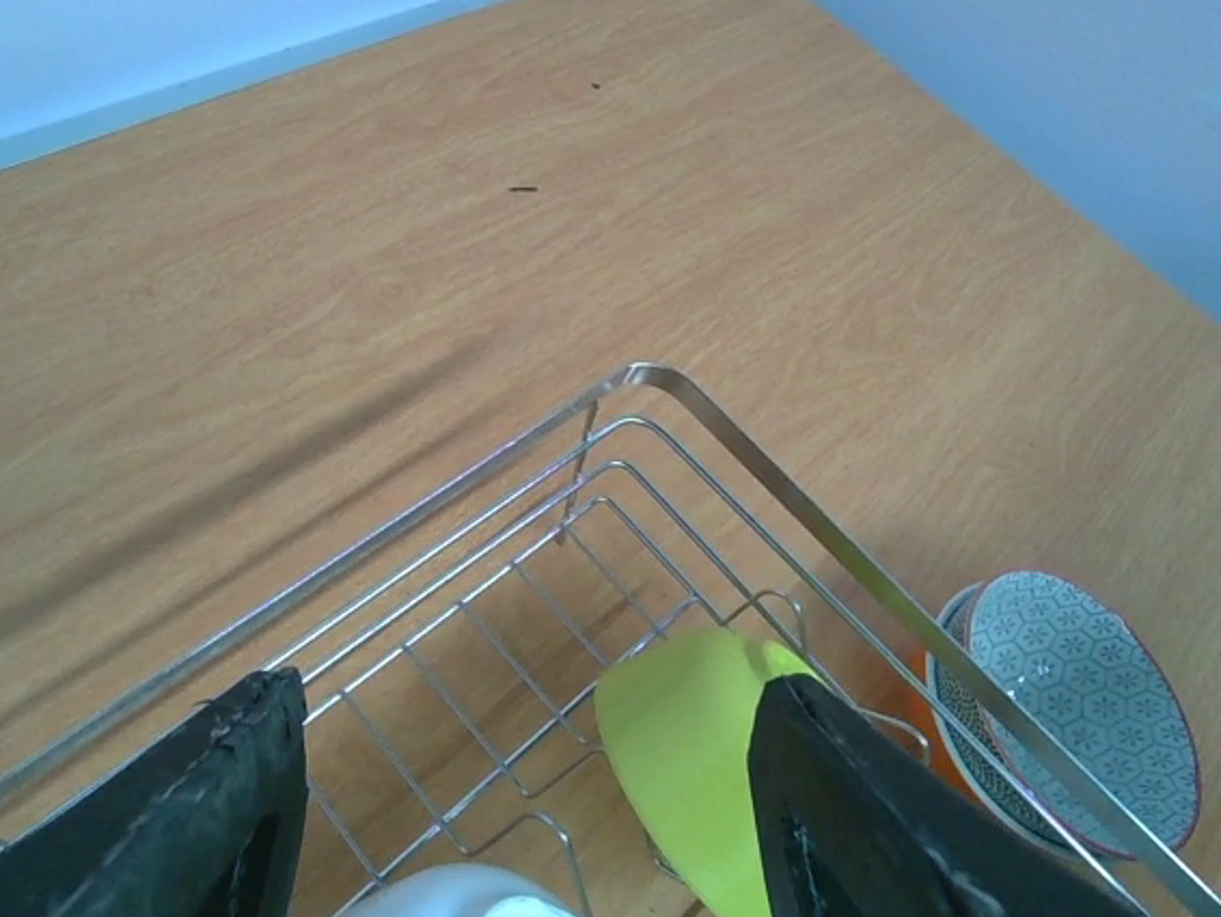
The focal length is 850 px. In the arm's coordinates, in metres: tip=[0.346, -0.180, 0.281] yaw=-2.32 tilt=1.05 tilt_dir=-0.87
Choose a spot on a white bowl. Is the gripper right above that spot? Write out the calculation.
White bowl: at (467, 902)
Going straight down, the gripper lands at: (373, 894)
Error right in the picture ≈ 0.018 m
Error up in the picture ≈ -0.009 m
Picture right, in the arm's axes = (cos(yaw), sin(yaw)) = (cos(-2.32), sin(-2.32)) = (-0.681, -0.732)
Picture up, in the arm's axes = (-sin(yaw), cos(yaw)) = (0.732, -0.681)
Move = error right × picture right + error up × picture up = 0.018 × (-0.681, -0.732) + (-0.009) × (0.732, -0.681) = (-0.019, -0.007) m
Goal = tip + move = (0.346, -0.180) + (-0.019, -0.007) = (0.327, -0.187) m
Length of the move = √((-0.019)² + (-0.007)²) = 0.02025 m
Lined up (within 0.02 m)? 0.02025 ≥ 0.02, so no
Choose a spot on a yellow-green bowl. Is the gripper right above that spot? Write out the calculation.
Yellow-green bowl: at (676, 706)
Going straight down, the gripper lands at: (373, 894)
Error right in the picture ≈ 0.079 m
Error up in the picture ≈ 0.045 m
Picture right, in the arm's axes = (cos(yaw), sin(yaw)) = (cos(-2.32), sin(-2.32)) = (-0.681, -0.732)
Picture up, in the arm's axes = (-sin(yaw), cos(yaw)) = (0.732, -0.681)
Move = error right × picture right + error up × picture up = 0.079 × (-0.681, -0.732) + 0.045 × (0.732, -0.681) = (-0.021, -0.088) m
Goal = tip + move = (0.346, -0.180) + (-0.021, -0.088) = (0.325, -0.268) m
Length of the move = √((-0.021)² + (-0.088)²) = 0.090 m
Lined up (within 0.02 m)? 0.090 ≥ 0.02, so no
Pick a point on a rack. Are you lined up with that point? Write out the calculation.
Rack: at (451, 644)
Going straight down, the gripper lands at: (373, 894)
Error right in the picture ≈ 0.023 m
Error up in the picture ≈ 0.098 m
Picture right, in the arm's axes = (cos(yaw), sin(yaw)) = (cos(-2.32), sin(-2.32)) = (-0.681, -0.732)
Picture up, in the arm's axes = (-sin(yaw), cos(yaw)) = (0.732, -0.681)
Move = error right × picture right + error up × picture up = 0.023 × (-0.681, -0.732) + 0.098 × (0.732, -0.681) = (0.056, -0.084) m
Goal = tip + move = (0.346, -0.180) + (0.056, -0.084) = (0.402, -0.264) m
Length of the move = √(0.056² + (-0.084)²) = 0.101 m
Lined up (within 0.02 m)? 0.101 ≥ 0.02, so no
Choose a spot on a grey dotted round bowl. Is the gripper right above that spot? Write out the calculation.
Grey dotted round bowl: at (1055, 648)
Going straight down, the gripper lands at: (373, 894)
Error right in the picture ≈ 0.301 m
Error up in the picture ≈ 0.107 m
Picture right, in the arm's axes = (cos(yaw), sin(yaw)) = (cos(-2.32), sin(-2.32)) = (-0.681, -0.732)
Picture up, in the arm's axes = (-sin(yaw), cos(yaw)) = (0.732, -0.681)
Move = error right × picture right + error up × picture up = 0.301 × (-0.681, -0.732) + 0.107 × (0.732, -0.681) = (-0.127, -0.293) m
Goal = tip + move = (0.346, -0.180) + (-0.127, -0.293) = (0.219, -0.473) m
Length of the move = √((-0.127)² + (-0.293)²) = 0.319 m
Lined up (within 0.02 m)? 0.319 ≥ 0.02, so no
